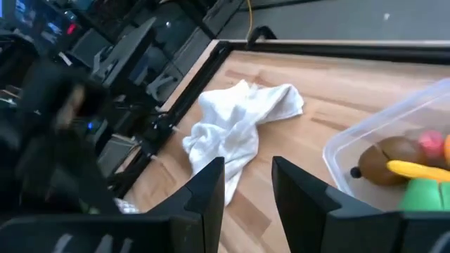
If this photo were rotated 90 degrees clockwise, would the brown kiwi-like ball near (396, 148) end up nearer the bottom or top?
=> bottom
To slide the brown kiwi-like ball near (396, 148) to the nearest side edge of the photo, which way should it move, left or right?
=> right
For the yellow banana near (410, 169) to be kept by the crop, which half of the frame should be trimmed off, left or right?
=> left
